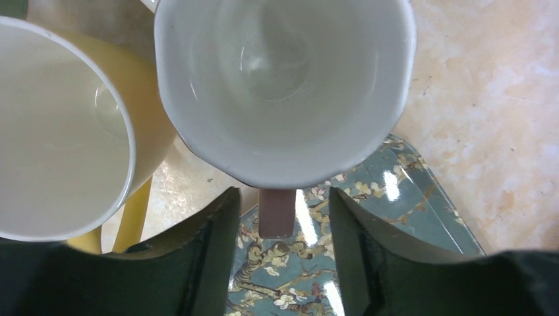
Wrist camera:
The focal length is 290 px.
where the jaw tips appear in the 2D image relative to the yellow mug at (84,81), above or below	below
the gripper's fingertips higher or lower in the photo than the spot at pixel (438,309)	higher
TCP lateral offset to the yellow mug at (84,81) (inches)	5 to the left
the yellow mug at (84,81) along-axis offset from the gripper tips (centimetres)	7
